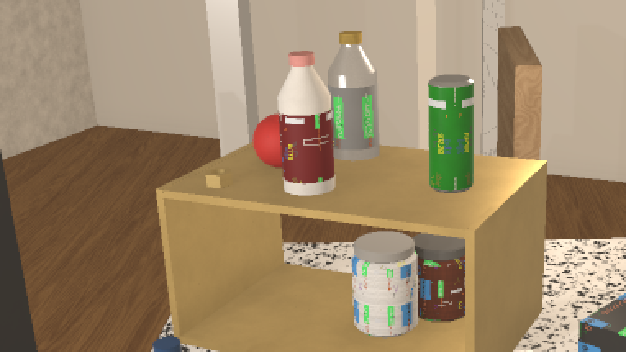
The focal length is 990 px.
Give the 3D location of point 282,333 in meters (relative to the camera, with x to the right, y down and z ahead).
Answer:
(-0.040, 0.209, 1.304)

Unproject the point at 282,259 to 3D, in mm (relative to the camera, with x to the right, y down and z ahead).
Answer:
(-47, 130, 1535)

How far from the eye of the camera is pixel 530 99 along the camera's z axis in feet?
7.222

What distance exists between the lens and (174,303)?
129.9 cm

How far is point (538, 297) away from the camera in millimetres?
1317

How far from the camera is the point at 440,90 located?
44.94 inches

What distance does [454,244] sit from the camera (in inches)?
50.89

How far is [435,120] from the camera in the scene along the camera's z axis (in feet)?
3.797

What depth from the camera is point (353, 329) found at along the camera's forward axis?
1301 millimetres

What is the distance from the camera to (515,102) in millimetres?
2207

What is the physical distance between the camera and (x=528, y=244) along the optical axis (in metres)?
1.245

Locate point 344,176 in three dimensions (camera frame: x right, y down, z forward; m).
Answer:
(0.042, 0.000, 1.266)
